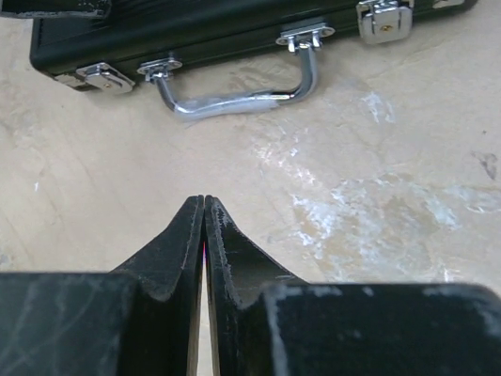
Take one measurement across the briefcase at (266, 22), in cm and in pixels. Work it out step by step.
Actual size: about 26.0 cm
Endpoints: (35, 22), (414, 22)
Size in pixels = 414 - 35 = 379 px
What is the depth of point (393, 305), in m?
0.032
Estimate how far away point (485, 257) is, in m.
0.212
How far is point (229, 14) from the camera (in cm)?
24.0
